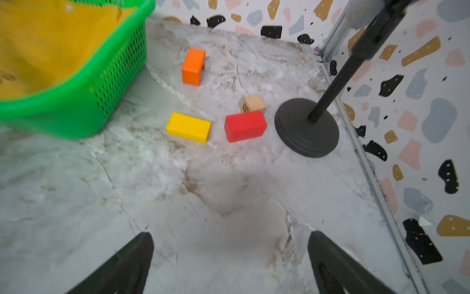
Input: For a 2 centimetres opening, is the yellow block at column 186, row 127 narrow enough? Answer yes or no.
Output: no
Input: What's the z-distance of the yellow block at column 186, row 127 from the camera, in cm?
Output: 23.9 centimetres
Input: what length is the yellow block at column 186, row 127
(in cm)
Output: 5.9 centimetres
